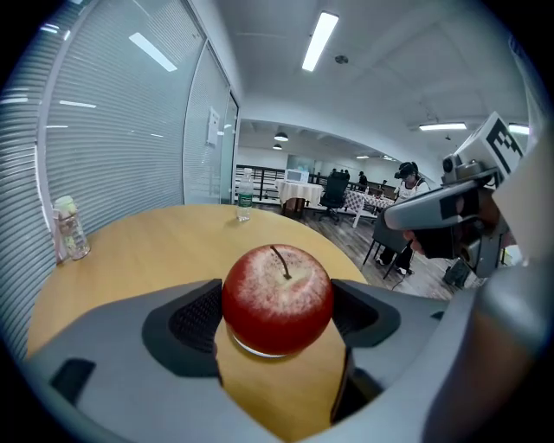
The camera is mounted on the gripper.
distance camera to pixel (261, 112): 99.3 inches
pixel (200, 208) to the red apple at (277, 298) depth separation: 23.4 inches
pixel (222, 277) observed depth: 10.8 inches
